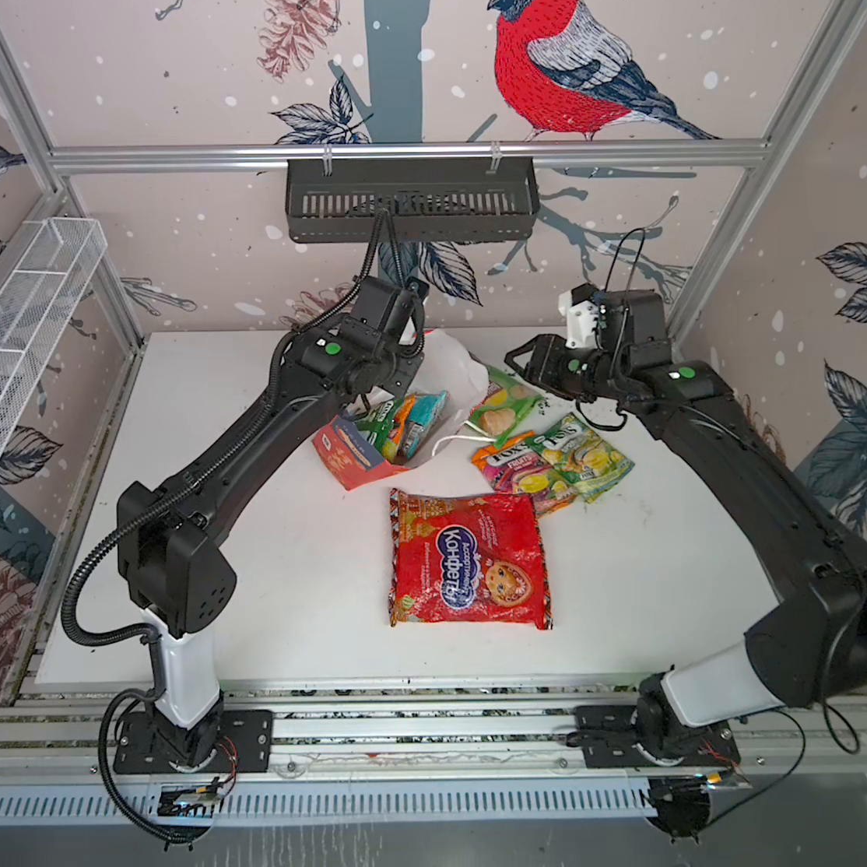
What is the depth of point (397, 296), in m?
0.621
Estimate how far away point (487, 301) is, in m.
1.214
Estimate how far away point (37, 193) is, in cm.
95.6
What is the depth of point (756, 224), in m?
1.020
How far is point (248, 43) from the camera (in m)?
0.840
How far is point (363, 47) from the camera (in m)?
0.851
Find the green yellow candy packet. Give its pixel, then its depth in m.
(579, 451), 0.990 m
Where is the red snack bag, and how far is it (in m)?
(473, 557), 0.853 m
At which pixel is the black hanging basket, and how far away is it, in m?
(419, 197), 1.078 m
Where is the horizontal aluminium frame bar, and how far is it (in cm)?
(60, 156), 94.3 cm
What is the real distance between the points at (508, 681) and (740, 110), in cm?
95.8
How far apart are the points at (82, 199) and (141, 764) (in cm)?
89.9
